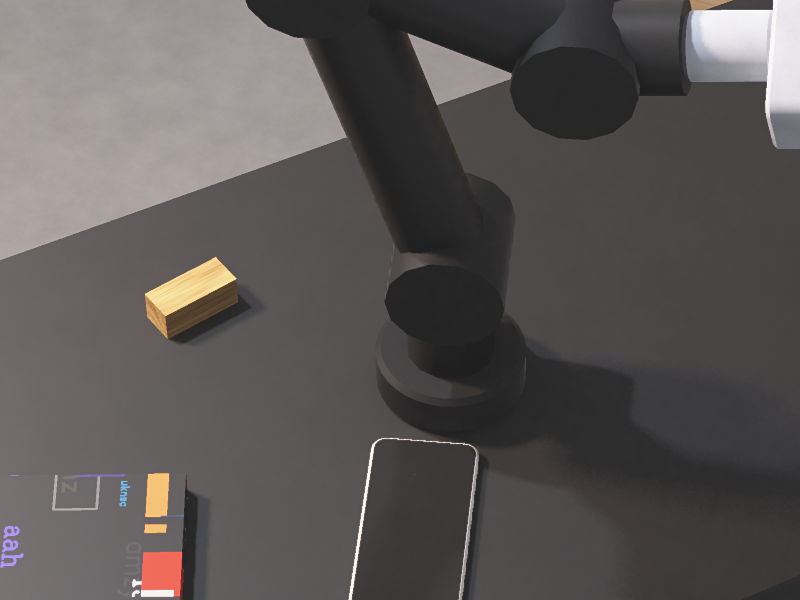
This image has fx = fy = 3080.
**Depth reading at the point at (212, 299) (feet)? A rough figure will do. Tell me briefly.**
It's 7 ft away.

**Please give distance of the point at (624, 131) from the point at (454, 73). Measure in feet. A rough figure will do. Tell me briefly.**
Straight line: 4 ft.

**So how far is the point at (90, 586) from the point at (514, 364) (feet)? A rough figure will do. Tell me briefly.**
roughly 1 ft

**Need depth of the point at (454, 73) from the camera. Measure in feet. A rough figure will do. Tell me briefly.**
The point at (454, 73) sits about 12 ft away.

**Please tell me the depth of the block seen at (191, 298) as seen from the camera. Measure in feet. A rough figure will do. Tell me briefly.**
I'd estimate 7 ft.

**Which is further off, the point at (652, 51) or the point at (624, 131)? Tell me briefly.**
The point at (624, 131) is farther.

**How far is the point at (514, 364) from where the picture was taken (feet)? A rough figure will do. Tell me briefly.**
About 7 ft.

